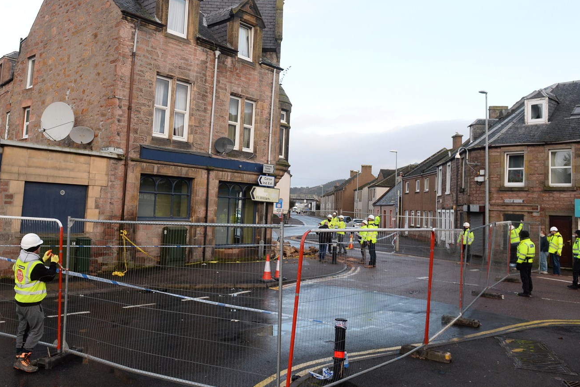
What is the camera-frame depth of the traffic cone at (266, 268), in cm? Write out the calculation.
Edges: (266, 254), (269, 280)
True span across the line of sight ≈ 36.3 cm
Apparent span = √((269 − 266)² + (280 − 254)²) = 26 px
Focal length ≈ 490 px
Depth = focal length × true span ÷ apparent span = 490 × 36.3 ÷ 26 = 684.1 cm
